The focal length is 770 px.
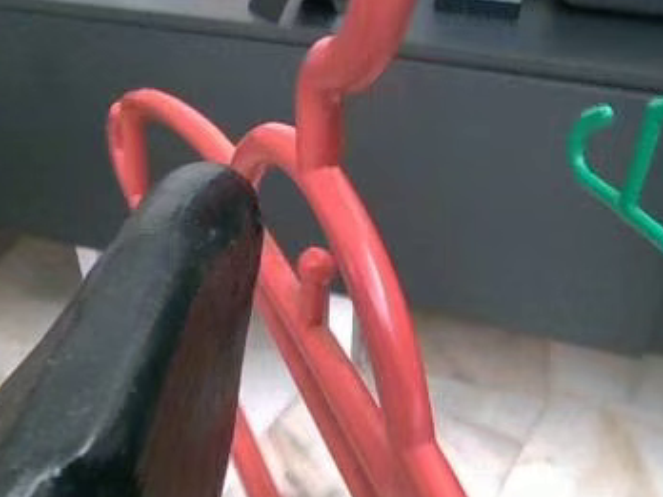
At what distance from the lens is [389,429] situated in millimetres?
126

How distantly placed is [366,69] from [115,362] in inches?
2.74

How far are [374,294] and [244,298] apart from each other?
0.038 meters

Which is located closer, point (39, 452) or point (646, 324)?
point (39, 452)

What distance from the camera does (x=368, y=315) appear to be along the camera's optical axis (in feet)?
0.413

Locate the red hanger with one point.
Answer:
[351,357]

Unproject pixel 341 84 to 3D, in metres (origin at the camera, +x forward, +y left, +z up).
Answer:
(0.122, -0.002, 0.026)

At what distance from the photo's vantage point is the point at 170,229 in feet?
0.252

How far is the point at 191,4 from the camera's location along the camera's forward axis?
83.5 cm

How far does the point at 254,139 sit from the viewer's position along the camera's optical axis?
16.7 centimetres

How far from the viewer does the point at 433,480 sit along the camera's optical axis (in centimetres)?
11.7

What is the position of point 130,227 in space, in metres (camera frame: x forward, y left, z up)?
(0.077, 0.020, 0.002)

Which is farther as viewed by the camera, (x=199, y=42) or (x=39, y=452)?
(x=199, y=42)

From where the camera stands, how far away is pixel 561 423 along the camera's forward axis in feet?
3.673

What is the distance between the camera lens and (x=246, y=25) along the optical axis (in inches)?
31.45

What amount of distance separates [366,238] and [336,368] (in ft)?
0.120

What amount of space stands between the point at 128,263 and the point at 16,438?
1.9 cm
